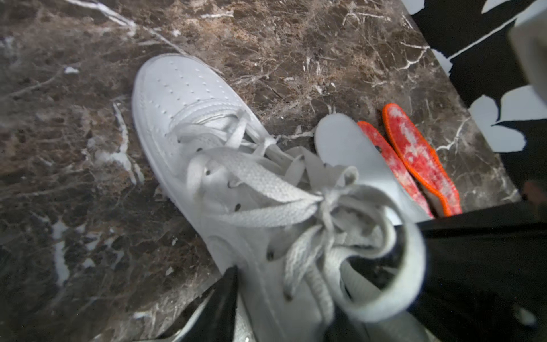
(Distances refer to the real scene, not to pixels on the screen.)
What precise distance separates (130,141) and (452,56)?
692 mm

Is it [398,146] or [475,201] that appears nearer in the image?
[398,146]

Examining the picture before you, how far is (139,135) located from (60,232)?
8.0 cm

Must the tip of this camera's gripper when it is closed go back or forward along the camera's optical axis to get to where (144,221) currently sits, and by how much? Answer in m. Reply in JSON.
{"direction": "forward", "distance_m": 0.056}

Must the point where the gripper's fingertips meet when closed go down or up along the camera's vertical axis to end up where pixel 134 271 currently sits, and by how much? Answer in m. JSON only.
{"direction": "down", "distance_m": 0.022}

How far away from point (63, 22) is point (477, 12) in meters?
0.71

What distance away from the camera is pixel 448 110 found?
395 millimetres

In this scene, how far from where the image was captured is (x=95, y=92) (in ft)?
0.54

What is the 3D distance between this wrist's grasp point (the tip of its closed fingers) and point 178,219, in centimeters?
10.0

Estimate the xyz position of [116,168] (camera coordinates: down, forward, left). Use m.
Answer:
(0.002, 0.154, 0.122)

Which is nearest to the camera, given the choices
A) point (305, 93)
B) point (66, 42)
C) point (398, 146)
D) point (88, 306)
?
point (88, 306)

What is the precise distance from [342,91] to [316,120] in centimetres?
7.8

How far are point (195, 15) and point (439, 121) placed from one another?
0.45 metres

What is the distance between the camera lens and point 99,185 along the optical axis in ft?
0.48

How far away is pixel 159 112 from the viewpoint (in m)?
0.16

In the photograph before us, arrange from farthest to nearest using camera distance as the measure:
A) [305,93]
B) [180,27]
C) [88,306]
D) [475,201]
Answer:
[475,201], [305,93], [180,27], [88,306]

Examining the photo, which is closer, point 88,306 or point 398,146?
point 88,306

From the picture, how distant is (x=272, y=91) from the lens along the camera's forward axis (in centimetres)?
23.7

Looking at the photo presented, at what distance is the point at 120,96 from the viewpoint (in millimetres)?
170

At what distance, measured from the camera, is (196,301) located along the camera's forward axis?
0.15m

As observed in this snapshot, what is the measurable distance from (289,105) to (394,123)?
0.18m

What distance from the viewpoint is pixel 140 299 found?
0.14 metres

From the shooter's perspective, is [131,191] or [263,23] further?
[263,23]

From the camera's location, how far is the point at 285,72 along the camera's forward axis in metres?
0.25

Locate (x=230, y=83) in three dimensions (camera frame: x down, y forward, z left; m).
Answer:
(-0.087, 0.217, 0.043)

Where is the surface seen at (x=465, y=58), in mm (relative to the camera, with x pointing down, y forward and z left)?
(-240, 458, -471)

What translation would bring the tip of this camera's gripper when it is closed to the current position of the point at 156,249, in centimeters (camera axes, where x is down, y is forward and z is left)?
(1.0, 5.3, 8.7)
